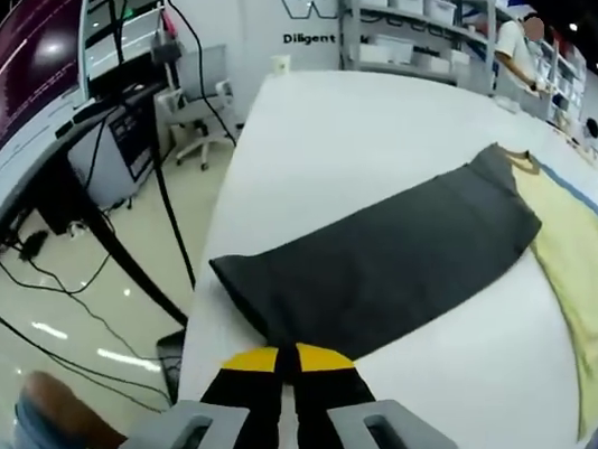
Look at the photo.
Of the white table at (354, 138) and the office chair at (197, 110), the more remote from the camera is the office chair.
The estimated distance from the surface at (357, 297) to the white table at (354, 138) is 0.2 m.
Straight-line distance, the surface at (147, 153) to the surface at (121, 159): 0.4 m.
The range from the camera to the surface at (147, 153) is 1.7 m.
